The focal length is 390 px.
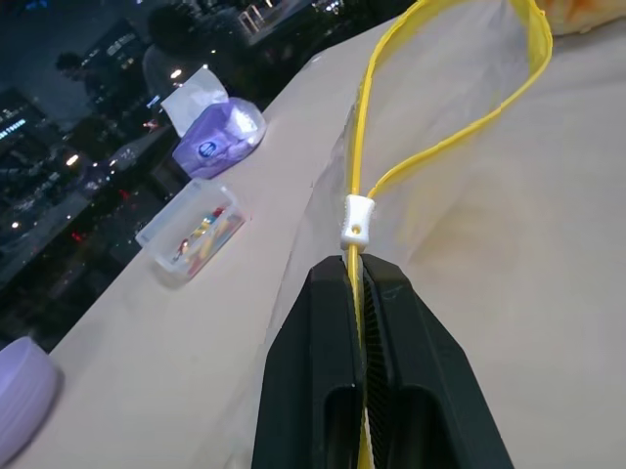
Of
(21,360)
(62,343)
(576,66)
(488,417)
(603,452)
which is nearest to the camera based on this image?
(488,417)

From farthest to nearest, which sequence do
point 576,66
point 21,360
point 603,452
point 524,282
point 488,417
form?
point 21,360, point 576,66, point 524,282, point 603,452, point 488,417

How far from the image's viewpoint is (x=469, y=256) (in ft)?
0.66

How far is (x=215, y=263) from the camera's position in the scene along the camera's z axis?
0.38 m

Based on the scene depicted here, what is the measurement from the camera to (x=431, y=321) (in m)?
0.07

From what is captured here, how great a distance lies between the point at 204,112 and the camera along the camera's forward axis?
55.2 cm

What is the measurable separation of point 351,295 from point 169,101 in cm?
59.0

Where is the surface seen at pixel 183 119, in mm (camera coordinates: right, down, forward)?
(-194, -176, 574)

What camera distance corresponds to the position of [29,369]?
13.70 inches

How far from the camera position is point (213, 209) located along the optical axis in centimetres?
45.6

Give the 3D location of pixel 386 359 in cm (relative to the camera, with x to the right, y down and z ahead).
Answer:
(1.2, 2.0, 6.4)

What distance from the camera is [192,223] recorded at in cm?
46.5

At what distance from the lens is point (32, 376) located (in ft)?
1.14

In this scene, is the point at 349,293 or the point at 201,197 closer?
the point at 349,293

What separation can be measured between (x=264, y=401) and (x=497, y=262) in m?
0.16

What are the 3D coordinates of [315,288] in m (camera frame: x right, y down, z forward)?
(0.000, 0.010, 0.078)

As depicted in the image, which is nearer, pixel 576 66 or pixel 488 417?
pixel 488 417

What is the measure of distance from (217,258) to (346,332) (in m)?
0.33

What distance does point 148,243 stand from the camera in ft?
1.53

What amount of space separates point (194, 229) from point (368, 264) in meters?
0.39

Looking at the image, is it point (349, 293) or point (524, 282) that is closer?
point (349, 293)

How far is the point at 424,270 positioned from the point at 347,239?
0.420ft

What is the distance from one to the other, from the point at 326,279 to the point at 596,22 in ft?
1.01
